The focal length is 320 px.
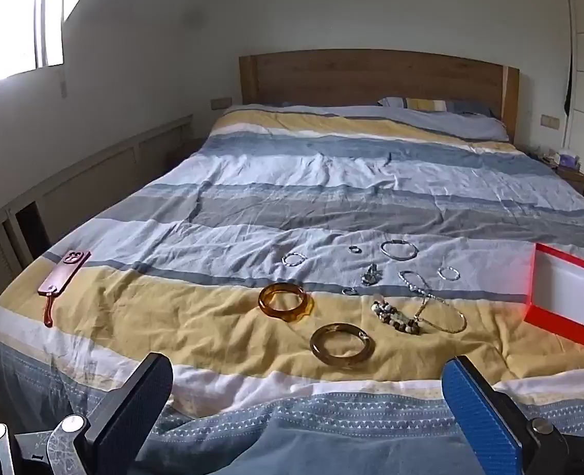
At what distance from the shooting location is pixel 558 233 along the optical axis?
24.00 inches

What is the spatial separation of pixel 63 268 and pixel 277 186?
2.040 ft

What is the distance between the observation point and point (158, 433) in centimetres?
29.0

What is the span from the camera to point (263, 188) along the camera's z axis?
35.52 inches

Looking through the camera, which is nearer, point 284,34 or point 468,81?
point 468,81

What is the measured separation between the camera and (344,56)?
178.7 centimetres

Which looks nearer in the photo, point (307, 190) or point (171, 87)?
point (307, 190)

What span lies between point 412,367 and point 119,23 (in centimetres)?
205.2

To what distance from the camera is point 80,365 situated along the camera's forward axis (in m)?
0.371

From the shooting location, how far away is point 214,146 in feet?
4.750

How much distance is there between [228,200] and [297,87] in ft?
4.715

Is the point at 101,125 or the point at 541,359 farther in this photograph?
the point at 101,125

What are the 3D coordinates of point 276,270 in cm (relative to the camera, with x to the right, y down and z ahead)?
(-2.8, 5.7, 55.4)

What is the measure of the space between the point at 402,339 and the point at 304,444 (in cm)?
19.9

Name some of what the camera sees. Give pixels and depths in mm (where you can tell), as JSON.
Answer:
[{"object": "empty red box", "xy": [573, 327], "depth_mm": 330}, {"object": "silver bangle", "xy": [399, 249]}, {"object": "olive-gold bangle", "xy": [342, 344]}, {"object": "thin chain necklace", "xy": [437, 313]}, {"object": "strap", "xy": [48, 312], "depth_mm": 471}, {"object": "beaded bracelet", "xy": [396, 315]}]

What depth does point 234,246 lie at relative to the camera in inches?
24.85

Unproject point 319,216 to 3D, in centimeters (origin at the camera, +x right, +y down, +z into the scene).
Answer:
(6.3, -4.9, 73.0)

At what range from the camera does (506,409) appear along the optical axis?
0.064 m
